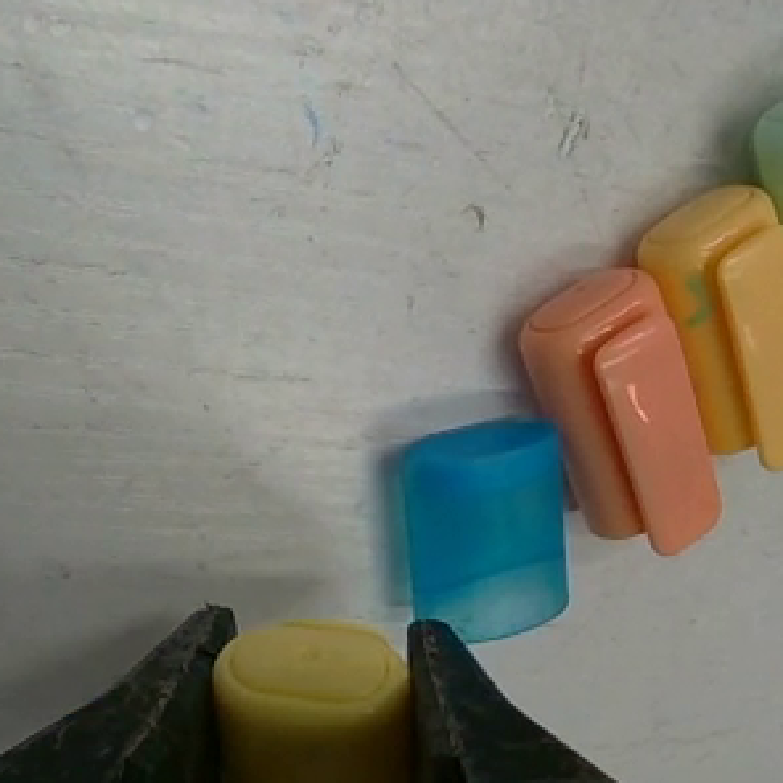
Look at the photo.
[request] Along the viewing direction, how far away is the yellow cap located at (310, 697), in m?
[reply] about 0.123 m
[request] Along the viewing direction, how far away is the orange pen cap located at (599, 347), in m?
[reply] about 0.152 m
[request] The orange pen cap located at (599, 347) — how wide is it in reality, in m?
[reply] about 0.021 m
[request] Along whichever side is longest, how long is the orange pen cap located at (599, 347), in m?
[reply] about 0.047 m
